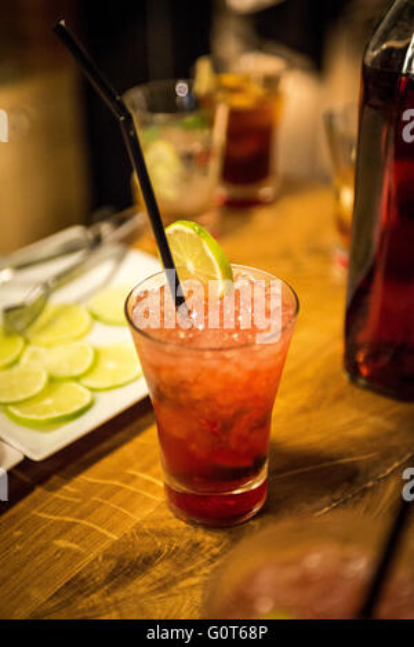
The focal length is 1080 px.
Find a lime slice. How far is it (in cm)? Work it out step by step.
Position in the image: (53, 404)
Endpoints: (7, 413), (91, 395)
Apparent size = √((91 − 7)² + (413 − 395)²) = 86 px
Physical size ≈ 4.8 cm
Depth = focal length × physical size ÷ apparent size = 1080 × 4.8 ÷ 86 = 60.3 cm
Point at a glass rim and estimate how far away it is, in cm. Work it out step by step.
Position in the image: (213, 348)
Endpoints: (129, 323), (298, 312)
Apparent size = √((298 − 129)² + (323 − 312)²) = 169 px
Physical size ≈ 8.1 cm
Depth = focal length × physical size ÷ apparent size = 1080 × 8.1 ÷ 169 = 51.8 cm
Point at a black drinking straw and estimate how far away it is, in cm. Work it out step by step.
Position in the image: (131, 148)
Endpoints: (62, 21), (184, 300)
Apparent size = √((184 − 62)² + (300 − 21)²) = 305 px
Physical size ≈ 15.0 cm
Depth = focal length × physical size ÷ apparent size = 1080 × 15.0 ÷ 305 = 53.1 cm
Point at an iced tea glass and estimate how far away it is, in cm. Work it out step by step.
Position in the image: (214, 404)
Endpoints: (214, 523), (233, 266)
Apparent size = √((233 − 214)² + (523 − 266)²) = 258 px
Physical size ≈ 12.6 cm
Depth = focal length × physical size ÷ apparent size = 1080 × 12.6 ÷ 258 = 52.7 cm
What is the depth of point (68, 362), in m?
0.643
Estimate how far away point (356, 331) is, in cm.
63.7
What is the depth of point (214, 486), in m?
0.541
